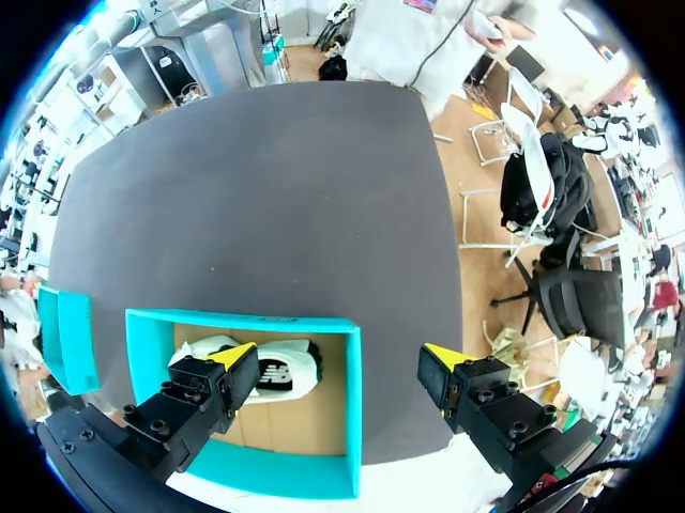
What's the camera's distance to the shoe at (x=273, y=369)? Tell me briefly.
From where the picture was taken, the shoe at (x=273, y=369) is about 325 mm away.
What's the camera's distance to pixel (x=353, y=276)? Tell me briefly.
From where the picture was taken, pixel (x=353, y=276) is about 408 mm away.
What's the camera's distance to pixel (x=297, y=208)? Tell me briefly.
From where the picture was taken, pixel (x=297, y=208) is about 427 mm away.
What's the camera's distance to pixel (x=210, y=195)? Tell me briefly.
From where the picture was taken, pixel (x=210, y=195) is about 426 mm away.
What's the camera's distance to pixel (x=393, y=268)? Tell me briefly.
From where the picture was taken, pixel (x=393, y=268) is about 414 mm away.
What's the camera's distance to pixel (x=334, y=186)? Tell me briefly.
From where the picture was taken, pixel (x=334, y=186) is about 440 mm away.
